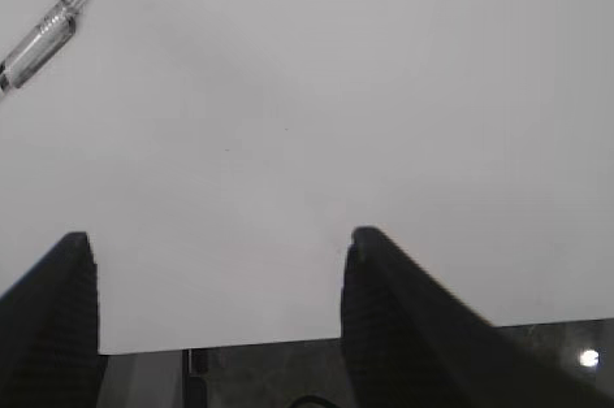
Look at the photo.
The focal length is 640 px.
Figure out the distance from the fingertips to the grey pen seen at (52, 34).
~0.217 meters
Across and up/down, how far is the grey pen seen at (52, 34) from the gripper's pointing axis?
0.077 meters to the left, 0.020 meters down
